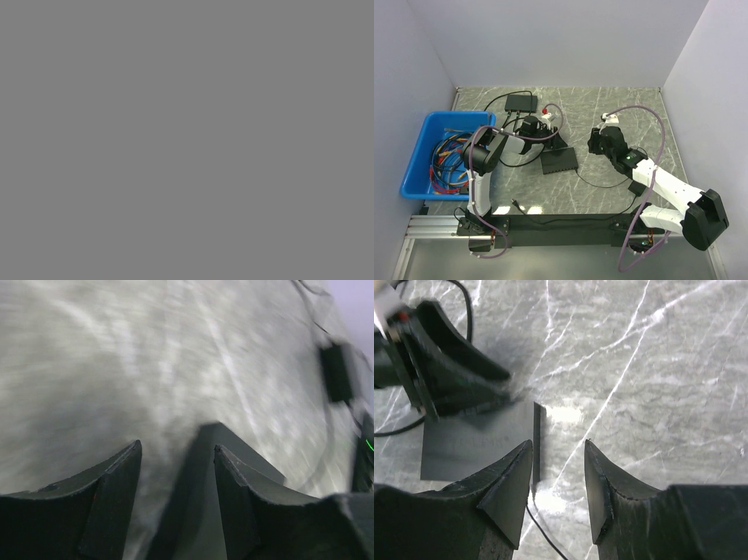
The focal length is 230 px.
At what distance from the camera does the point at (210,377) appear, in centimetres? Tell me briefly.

The point at (210,377) lies at roughly 21.0cm from the camera.

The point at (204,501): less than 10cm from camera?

No.

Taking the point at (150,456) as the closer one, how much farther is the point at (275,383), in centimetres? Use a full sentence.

The point at (275,383) is more remote from the camera than the point at (150,456) by 11.9cm.

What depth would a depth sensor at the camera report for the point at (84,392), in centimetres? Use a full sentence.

The z-distance from the camera to the point at (84,392) is 14.0cm.

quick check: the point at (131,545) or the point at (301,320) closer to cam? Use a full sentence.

Out of the point at (131,545) and the point at (301,320), closest to the camera is the point at (131,545).

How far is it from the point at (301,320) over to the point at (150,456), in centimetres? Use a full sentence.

The point at (301,320) and the point at (150,456) sit about 34.4cm from each other.

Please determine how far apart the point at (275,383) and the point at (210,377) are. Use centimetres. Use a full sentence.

Measured point to point, the point at (275,383) and the point at (210,377) are 11.0cm apart.

